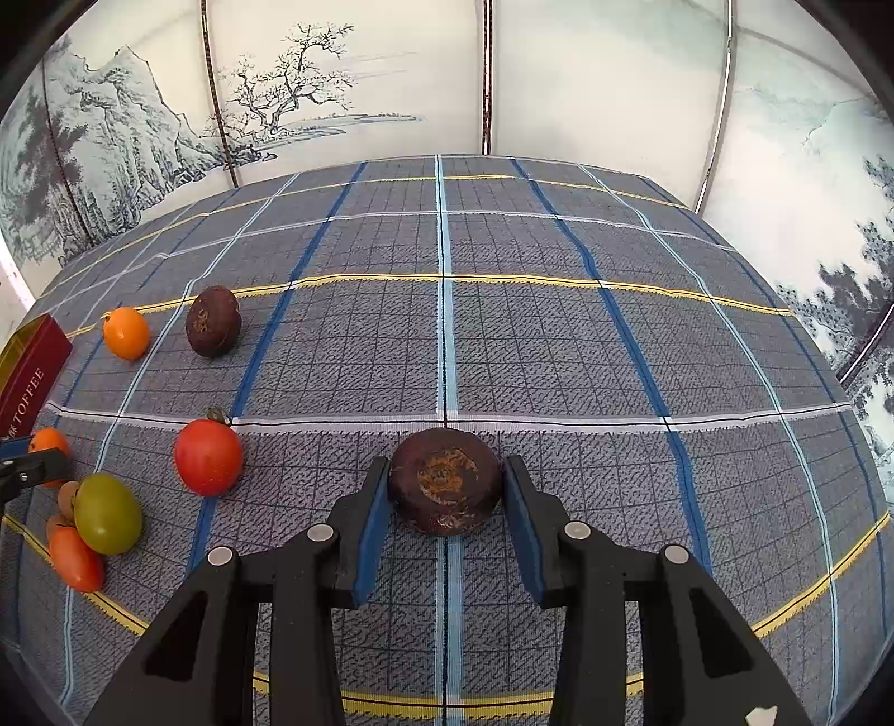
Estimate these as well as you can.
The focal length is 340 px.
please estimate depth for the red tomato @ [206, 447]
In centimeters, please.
approximately 10.7 cm

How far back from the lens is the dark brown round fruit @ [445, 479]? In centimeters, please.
approximately 10.5 cm

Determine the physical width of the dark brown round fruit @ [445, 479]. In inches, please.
approximately 1.4 in

